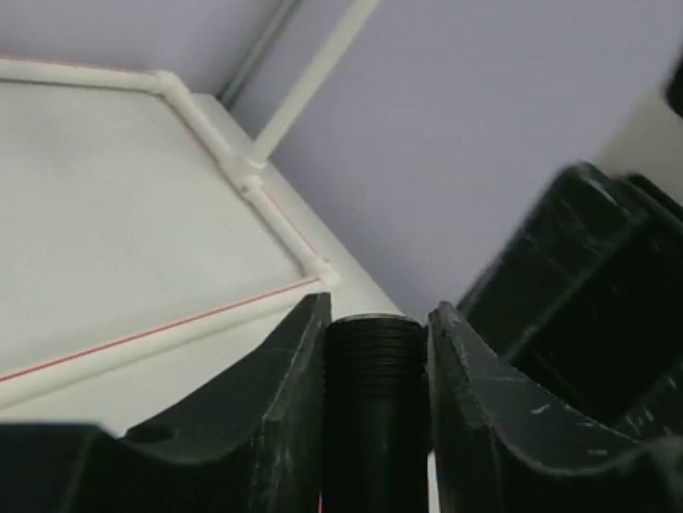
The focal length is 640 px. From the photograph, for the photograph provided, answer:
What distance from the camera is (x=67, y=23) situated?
0.777 meters

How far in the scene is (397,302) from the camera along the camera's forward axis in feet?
3.145

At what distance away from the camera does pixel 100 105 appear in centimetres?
82.3

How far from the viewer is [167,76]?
3.020ft

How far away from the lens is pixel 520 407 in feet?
0.277

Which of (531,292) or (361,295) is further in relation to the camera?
(361,295)

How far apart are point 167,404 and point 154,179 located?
31.9cm

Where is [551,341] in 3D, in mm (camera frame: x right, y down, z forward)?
(51, 21, 153)

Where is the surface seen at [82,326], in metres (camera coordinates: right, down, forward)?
(-0.226, 0.061, 0.574)

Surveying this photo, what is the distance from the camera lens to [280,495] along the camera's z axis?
7.8 centimetres

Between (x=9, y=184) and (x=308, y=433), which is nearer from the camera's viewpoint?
(x=308, y=433)

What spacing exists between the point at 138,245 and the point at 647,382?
61.3 centimetres

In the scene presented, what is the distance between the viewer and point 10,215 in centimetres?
61.1

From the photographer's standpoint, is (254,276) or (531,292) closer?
(531,292)

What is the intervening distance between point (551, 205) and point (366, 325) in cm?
5.2

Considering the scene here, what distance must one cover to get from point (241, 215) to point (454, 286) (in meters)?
0.313

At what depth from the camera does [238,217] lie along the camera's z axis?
831 millimetres
